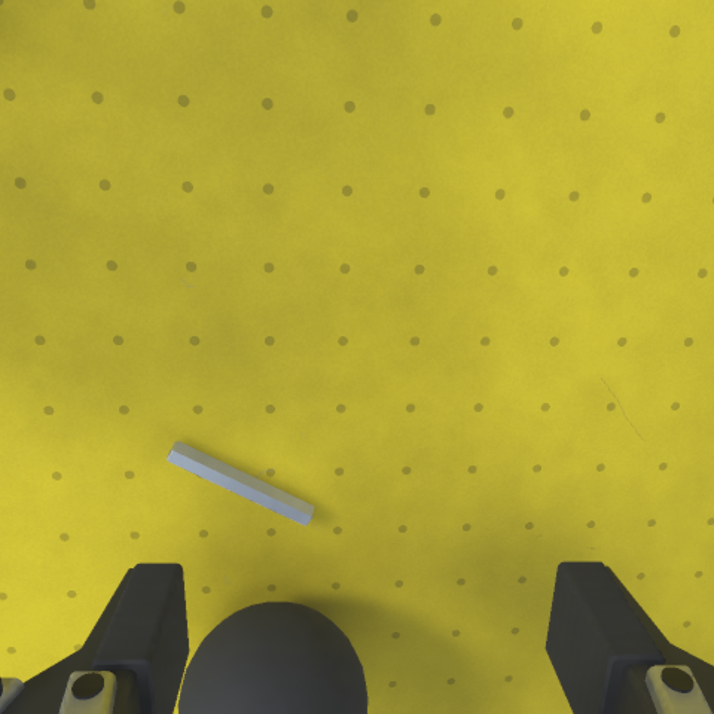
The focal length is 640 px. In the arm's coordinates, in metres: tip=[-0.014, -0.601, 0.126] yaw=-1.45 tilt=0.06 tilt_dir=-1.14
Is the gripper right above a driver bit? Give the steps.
Driver bit: pixel (240, 482)
Spot straight below the gripper: (341, 445)
Error right in the image ≈ -0.031 m
Error up in the image ≈ -0.009 m
Image right, in the arm's axes = (cos(yaw), sin(yaw)) = (cos(-1.45), sin(-1.45)) = (0.121, -0.993)
Image up, in the arm's axes = (-sin(yaw), cos(yaw)) = (0.993, 0.121)
Move = error right × image right + error up × image up = -0.031 × (0.121, -0.993) + (-0.009) × (0.993, 0.121) = (-0.013, 0.030) m
Goal = tip + move = (-0.014, -0.601) + (-0.013, 0.030) = (-0.027, -0.571) m
Length of the move = √((-0.013)² + 0.030²) = 0.033 m
Lined up (within 0.02 m)? 0.033 ≥ 0.02, so no
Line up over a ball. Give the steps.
Ball: pixel (274, 665)
Spot straight below the gripper: (341, 445)
Error right in the image ≈ -0.021 m
Error up in the image ≈ -0.047 m
Image right, in the arm's axes = (cos(yaw), sin(yaw)) = (cos(-1.45), sin(-1.45)) = (0.121, -0.993)
Image up, in the arm's axes = (-sin(yaw), cos(yaw)) = (0.993, 0.121)
Move = error right × image right + error up × image up = -0.021 × (0.121, -0.993) + (-0.047) × (0.993, 0.121) = (-0.049, 0.015) m
Goal = tip + move = (-0.014, -0.601) + (-0.049, 0.015) = (-0.063, -0.586) m
Length of the move = √((-0.049)² + 0.015²) = 0.051 m
Lined up before moving (within 0.02 m)? 0.051 ≥ 0.02, so no
